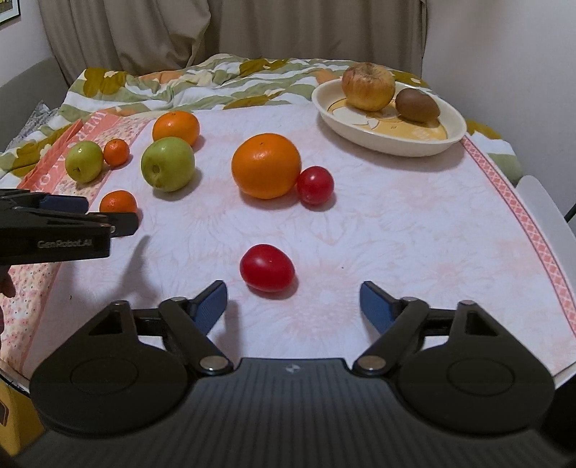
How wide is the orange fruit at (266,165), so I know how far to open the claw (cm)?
5.7 centimetres
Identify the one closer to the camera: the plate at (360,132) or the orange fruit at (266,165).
the orange fruit
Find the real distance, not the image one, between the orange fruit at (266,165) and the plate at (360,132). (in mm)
107 millimetres
